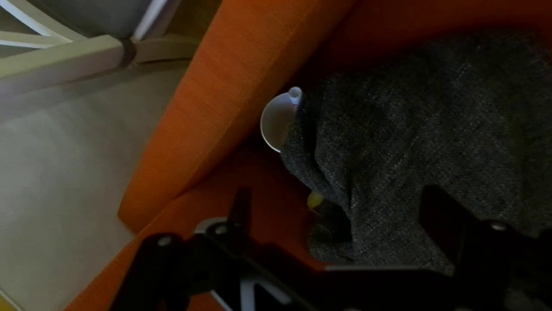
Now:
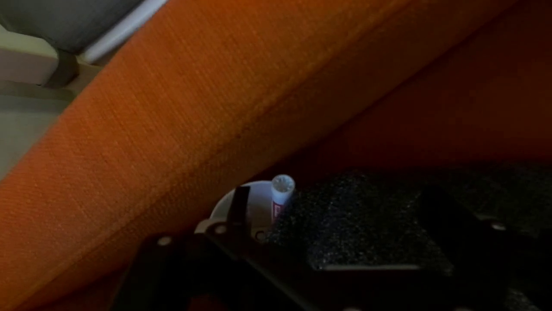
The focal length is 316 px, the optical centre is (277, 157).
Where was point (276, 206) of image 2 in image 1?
[295, 105]
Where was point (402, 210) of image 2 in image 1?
[361, 89]
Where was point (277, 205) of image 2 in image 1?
[295, 105]
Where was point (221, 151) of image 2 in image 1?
[259, 87]
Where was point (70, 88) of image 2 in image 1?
[132, 62]
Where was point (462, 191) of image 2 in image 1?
[396, 68]
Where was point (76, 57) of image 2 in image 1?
[131, 39]
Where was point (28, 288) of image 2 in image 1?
[188, 175]
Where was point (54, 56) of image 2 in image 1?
[119, 44]
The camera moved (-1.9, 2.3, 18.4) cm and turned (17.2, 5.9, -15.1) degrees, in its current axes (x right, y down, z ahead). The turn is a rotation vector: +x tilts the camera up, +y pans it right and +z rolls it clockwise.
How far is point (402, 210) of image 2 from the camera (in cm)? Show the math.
Same point in image 1: (361, 89)
Lens distortion: small
Without the rotation = (361, 89) rotated by (-17.2, -5.9, 15.1) degrees = (328, 204)
Parallax in x = 328 - 402 = -74 px
Pixels from centre = 328 - 277 = 51 px
Depth = (focal length × move right - pixels from centre × move ahead) / parallax = (316 × (-1.9) - 51 × 18.4) / (-74) = (-600.4 - 938.4) / (-74) = -1538.8 / (-74) = 20.8 cm
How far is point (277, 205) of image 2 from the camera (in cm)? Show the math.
Same point in image 1: (295, 105)
Lens distortion: small
Without the rotation = (295, 105) rotated by (-17.2, -5.9, 15.1) degrees = (263, 202)
Parallax in x = 263 - 277 = -14 px
Pixels from centre = 263 - 277 = -14 px
Depth = (focal length × move right - pixels from centre × move ahead) / parallax = (316 × (-1.9) - (-14) × 18.4) / (-14) = (-600.4 - (-257.6)) / (-14) = -342.8 / (-14) = 24.5 cm
